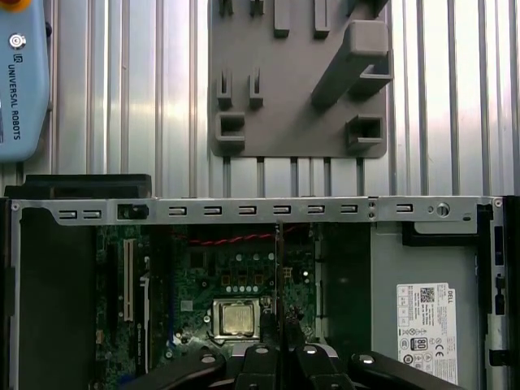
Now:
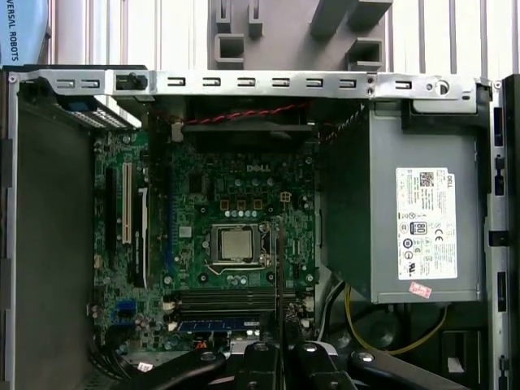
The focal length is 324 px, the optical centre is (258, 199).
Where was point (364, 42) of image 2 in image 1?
[365, 118]
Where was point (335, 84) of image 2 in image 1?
[336, 209]
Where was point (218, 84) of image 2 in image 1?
[220, 212]
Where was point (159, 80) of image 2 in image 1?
[161, 210]
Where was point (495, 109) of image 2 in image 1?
[495, 228]
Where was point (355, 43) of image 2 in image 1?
[356, 118]
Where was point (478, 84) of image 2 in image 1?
[479, 205]
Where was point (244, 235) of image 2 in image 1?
[245, 309]
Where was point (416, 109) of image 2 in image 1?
[417, 231]
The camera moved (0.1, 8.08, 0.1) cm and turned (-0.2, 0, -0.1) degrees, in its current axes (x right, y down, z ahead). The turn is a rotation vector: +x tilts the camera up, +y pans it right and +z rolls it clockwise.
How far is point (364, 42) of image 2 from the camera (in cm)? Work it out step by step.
Same point in image 1: (365, 118)
Lens distortion: small
Without the rotation = (365, 118) rotated by (0.2, 0, 0.1) degrees = (365, 117)
Shift in y = 117 - 42 = 75 px
Pixels from centre = 117 - 199 = -82 px
Depth = (focal length × move down - pixels from centre × move ahead) / shift = (324 × 8.08 - (-82) × 0.1) / 75 = (2617.92 - (-8.2)) / 75 = 2626.12 / 75 = 35.0 cm
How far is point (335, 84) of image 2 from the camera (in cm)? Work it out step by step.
Same point in image 1: (336, 209)
Lens distortion: small
Without the rotation = (336, 209) rotated by (0.2, 0, 0.1) degrees = (336, 208)
Shift in y = 208 - 84 = 124 px
Pixels from centre = 208 - 199 = 9 px
Depth = (focal length × move down - pixels from centre × move ahead) / shift = (324 × 8.08 - 9 × 0.1) / 124 = (2617.92 - 0.9) / 124 = 2617.02 / 124 = 21.1 cm
